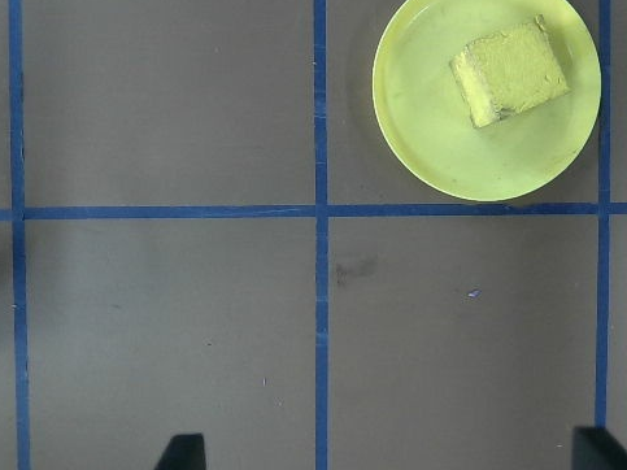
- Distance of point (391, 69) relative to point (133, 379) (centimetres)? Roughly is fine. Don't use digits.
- Thirty-three centimetres.
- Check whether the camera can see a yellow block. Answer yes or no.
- Yes.
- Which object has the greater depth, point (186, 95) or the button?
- Not in this picture.
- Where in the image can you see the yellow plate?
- (414, 104)
